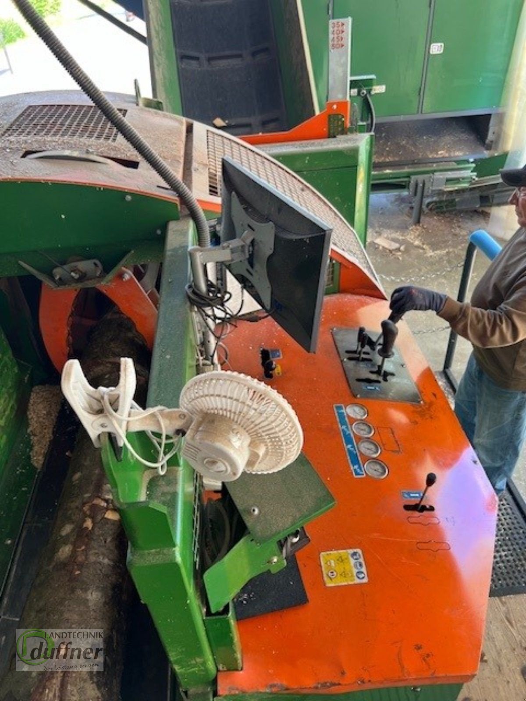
In this image, which is closer: the flat screen monitor or the chain located at (424, 276)?
(a) the flat screen monitor (b) the chain
a
